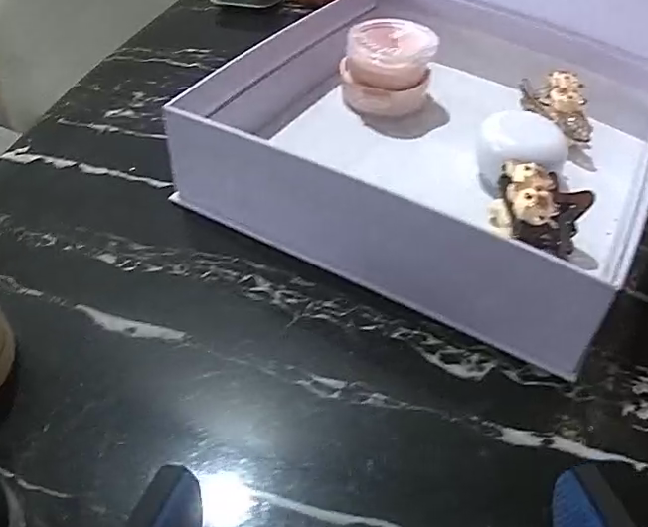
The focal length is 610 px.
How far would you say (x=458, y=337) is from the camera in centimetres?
26.5

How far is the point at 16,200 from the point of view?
0.332 metres

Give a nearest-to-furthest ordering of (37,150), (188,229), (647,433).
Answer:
(647,433) → (188,229) → (37,150)

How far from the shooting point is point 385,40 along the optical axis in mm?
351

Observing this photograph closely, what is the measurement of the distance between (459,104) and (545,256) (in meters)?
0.205

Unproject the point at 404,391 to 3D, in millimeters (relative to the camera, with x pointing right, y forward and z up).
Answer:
(33, 246, -52)

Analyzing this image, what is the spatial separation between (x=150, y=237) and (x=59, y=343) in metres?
0.076

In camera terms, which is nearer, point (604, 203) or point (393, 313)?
point (393, 313)

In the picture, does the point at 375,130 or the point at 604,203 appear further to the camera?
the point at 375,130

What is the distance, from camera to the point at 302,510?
8.26 inches

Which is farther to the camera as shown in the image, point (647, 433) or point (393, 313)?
point (393, 313)

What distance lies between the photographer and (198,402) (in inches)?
9.50

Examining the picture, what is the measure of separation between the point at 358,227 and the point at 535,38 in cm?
22.2

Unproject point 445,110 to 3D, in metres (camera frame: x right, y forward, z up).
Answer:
(0.078, 0.387, 0.101)

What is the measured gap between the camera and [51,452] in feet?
0.732

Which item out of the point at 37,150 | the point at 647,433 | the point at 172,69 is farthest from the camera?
the point at 172,69

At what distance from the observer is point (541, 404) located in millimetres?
241

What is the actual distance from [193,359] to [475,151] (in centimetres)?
20.9

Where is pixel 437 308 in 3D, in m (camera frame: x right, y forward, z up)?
(0.050, 0.265, -0.020)

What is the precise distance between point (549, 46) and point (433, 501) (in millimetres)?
309

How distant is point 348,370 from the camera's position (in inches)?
9.97

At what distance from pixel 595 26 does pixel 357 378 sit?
0.929 ft

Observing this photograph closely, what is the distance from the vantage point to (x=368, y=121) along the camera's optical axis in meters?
0.376
